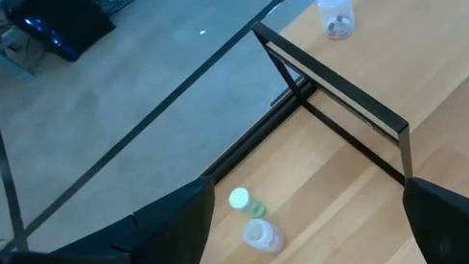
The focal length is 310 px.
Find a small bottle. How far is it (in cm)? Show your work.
Pixel: (263, 235)
Opposite edges: (260, 248), (269, 223)
Apparent size = sqrt((269 - 260)**2 + (248 - 223)**2) = 27 px
True size ~ 3.0 cm
Distance = focal length * true size / apparent size = 310 * 3.0 / 27 = 34.4 cm
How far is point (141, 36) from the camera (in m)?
2.285
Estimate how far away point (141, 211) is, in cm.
7.9
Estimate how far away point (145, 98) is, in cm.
195.3
